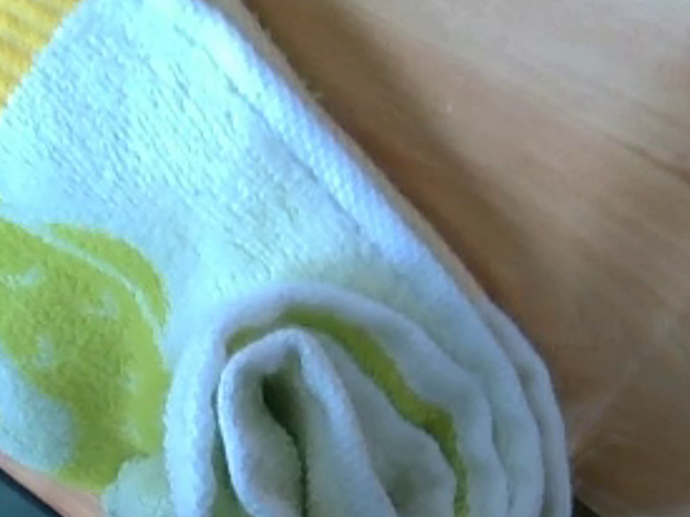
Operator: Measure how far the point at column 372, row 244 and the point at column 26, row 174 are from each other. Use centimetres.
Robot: 5.6
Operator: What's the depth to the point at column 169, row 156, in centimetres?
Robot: 12.8
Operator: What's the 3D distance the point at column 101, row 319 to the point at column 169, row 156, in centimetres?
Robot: 4.2
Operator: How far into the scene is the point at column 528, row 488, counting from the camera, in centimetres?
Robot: 11.3
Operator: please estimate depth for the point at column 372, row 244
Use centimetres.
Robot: 11.8
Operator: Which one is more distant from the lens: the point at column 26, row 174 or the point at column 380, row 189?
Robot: point at column 26, row 174
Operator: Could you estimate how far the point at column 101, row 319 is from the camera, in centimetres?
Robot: 15.9
